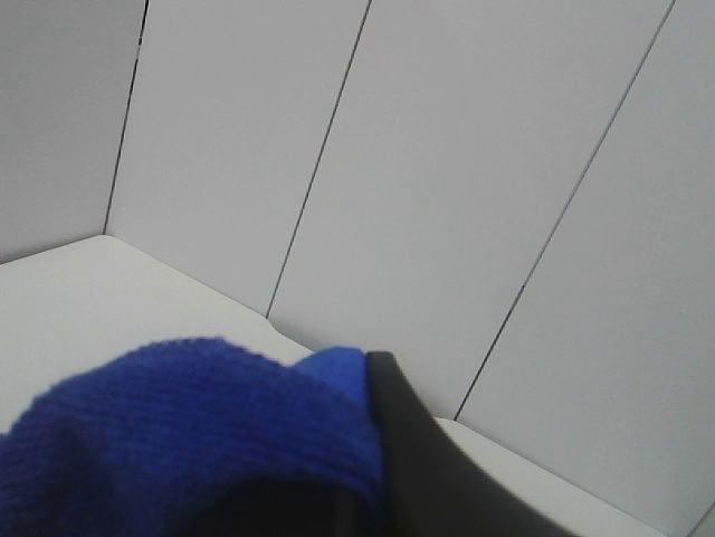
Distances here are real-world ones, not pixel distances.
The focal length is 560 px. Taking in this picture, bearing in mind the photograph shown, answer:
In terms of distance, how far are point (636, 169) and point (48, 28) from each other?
82.0 cm

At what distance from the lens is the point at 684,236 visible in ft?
2.384

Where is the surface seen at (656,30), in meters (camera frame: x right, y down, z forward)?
(0.354, -0.259, 0.670)

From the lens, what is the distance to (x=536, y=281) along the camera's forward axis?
0.812m

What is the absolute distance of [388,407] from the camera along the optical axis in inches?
3.61

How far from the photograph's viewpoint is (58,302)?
0.931 meters

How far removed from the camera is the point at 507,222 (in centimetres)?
79.9

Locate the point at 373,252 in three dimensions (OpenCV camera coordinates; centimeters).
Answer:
(2.6, 0.5, 89.6)

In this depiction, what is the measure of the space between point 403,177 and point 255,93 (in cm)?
27.3

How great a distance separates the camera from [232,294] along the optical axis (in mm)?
1042

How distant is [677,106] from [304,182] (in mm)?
527

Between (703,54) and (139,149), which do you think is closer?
(703,54)

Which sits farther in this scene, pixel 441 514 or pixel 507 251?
pixel 507 251

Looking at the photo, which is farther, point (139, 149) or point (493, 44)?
point (139, 149)

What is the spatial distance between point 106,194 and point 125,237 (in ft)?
0.297

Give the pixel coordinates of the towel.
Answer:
[191, 437]

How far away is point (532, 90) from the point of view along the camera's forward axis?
73.4cm

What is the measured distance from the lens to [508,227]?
800mm
